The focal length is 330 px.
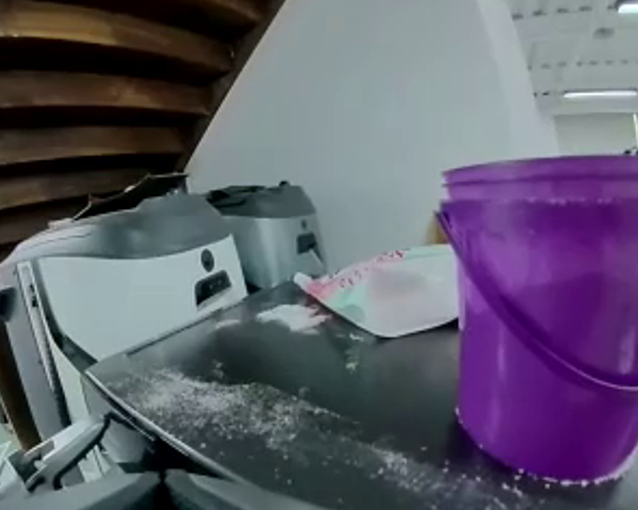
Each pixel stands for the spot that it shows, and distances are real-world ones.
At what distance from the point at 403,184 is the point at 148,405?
1.323 metres

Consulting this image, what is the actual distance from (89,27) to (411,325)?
1350 mm

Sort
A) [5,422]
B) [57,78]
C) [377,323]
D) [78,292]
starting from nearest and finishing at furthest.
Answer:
[377,323]
[78,292]
[57,78]
[5,422]

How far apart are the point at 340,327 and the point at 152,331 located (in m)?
0.376

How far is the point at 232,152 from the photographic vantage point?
67.19 inches

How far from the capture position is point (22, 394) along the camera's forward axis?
101.9 centimetres

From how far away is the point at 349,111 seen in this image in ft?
4.684

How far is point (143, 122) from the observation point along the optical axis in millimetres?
1504

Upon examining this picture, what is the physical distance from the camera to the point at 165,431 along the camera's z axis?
0.683ft

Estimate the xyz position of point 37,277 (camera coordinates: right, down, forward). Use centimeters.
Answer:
(-59.4, 2.7, 52.7)

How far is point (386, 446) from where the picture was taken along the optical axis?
0.670 feet

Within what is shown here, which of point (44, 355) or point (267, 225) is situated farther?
point (267, 225)

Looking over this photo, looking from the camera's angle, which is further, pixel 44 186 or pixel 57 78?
pixel 44 186

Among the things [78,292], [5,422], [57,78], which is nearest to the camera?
[78,292]

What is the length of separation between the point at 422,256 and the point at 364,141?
3.676 feet

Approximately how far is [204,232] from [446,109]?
3.470 ft

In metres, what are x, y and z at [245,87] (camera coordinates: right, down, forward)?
(-0.311, -0.852, 1.600)

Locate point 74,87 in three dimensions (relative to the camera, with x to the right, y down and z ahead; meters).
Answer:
(-0.885, -0.736, 1.017)

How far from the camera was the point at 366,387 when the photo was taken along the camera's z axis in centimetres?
28.0

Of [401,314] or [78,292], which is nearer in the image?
[401,314]

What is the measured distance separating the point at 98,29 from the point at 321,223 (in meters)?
1.206

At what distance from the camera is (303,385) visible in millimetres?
286

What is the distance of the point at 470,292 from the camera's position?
0.677 ft
